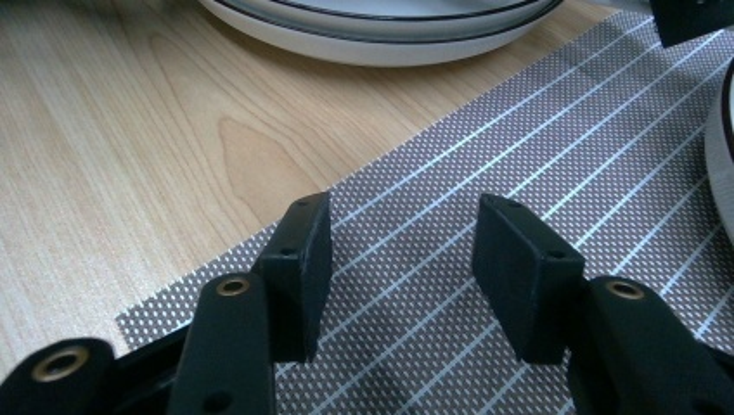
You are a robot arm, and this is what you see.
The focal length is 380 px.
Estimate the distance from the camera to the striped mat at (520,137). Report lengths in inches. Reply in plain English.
Close to 5.5 inches.
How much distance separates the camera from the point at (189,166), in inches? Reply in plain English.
Estimated at 4.9 inches.
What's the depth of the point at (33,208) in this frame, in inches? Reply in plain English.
About 4.5 inches.
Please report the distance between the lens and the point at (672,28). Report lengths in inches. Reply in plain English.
The camera is 4.8 inches from the point at (672,28).
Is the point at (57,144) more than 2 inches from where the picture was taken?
Yes
